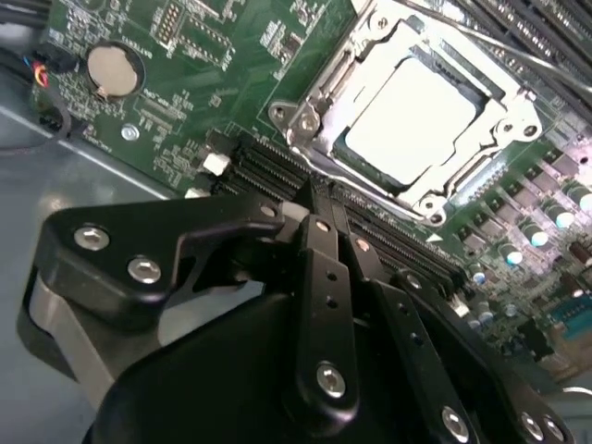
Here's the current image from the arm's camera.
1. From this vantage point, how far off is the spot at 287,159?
approx. 17.0 cm
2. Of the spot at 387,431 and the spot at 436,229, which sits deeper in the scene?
the spot at 436,229
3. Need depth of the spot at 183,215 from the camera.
approx. 9.0 cm
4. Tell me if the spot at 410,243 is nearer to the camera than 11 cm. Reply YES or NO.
NO
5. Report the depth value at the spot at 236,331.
approx. 7.2 cm
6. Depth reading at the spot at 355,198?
approx. 18.1 cm
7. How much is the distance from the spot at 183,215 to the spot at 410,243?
approx. 13.5 cm
